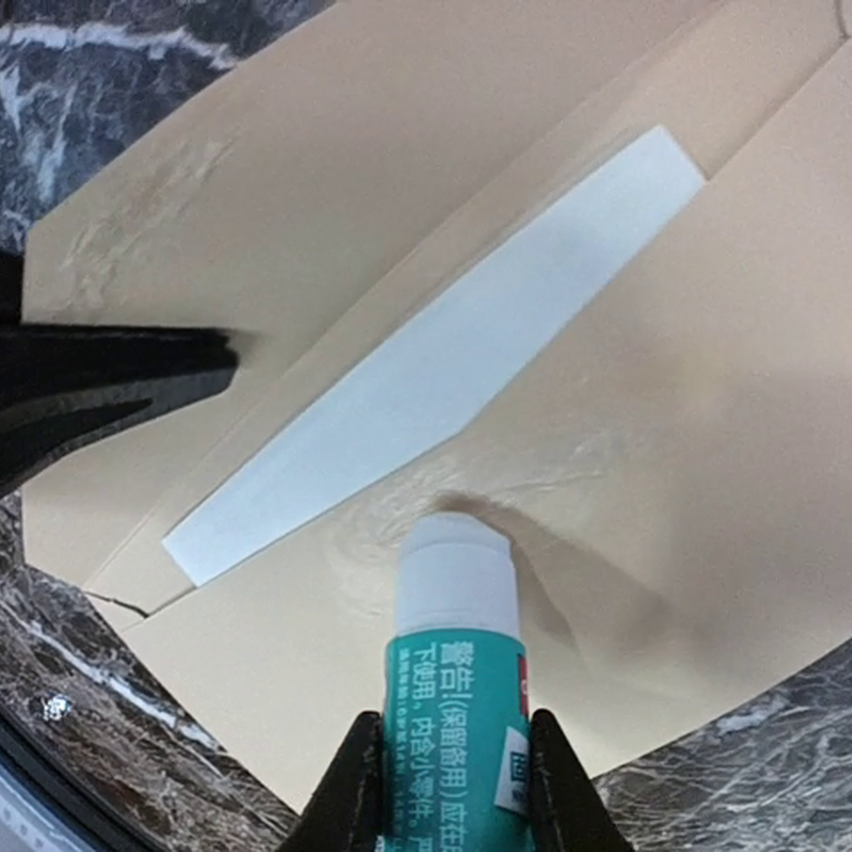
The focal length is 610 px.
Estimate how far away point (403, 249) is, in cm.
9.7
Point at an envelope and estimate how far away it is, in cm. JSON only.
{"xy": [778, 425], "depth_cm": 9.4}
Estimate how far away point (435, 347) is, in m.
0.102
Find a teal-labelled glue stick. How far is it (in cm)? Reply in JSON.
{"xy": [455, 657], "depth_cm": 8.4}
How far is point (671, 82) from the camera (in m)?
0.083
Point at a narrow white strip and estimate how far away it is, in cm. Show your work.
Position in the image: (419, 389)
Opposite edges: (403, 325), (478, 413)
Size in pixels = √((478 - 403)² + (413 - 325)²) = 116 px
Physical size ≈ 2.0 cm
Depth = focal length · physical size / size in pixels = 610 · 2.0 / 116 = 10.5 cm
